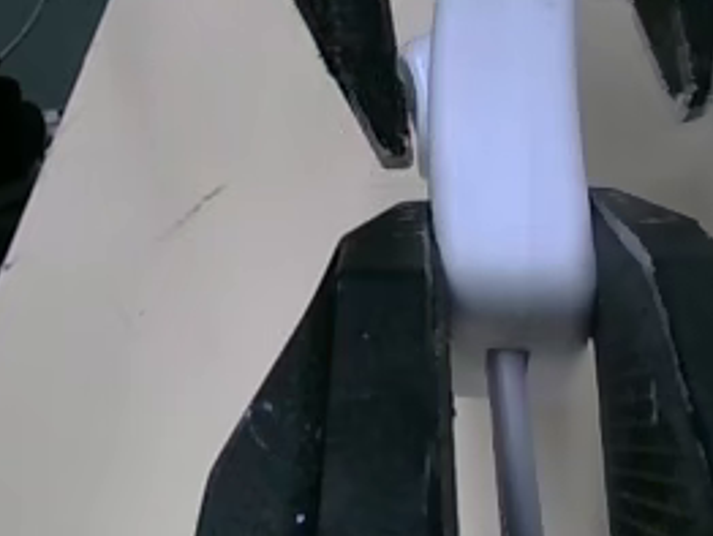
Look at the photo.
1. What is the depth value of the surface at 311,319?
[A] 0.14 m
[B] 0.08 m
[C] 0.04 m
B
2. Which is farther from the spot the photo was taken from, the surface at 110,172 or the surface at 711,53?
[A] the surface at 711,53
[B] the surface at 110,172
B
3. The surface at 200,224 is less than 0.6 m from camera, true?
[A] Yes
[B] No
A
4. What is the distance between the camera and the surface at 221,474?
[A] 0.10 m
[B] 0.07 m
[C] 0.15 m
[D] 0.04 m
B
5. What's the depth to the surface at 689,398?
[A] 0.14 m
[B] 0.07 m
B
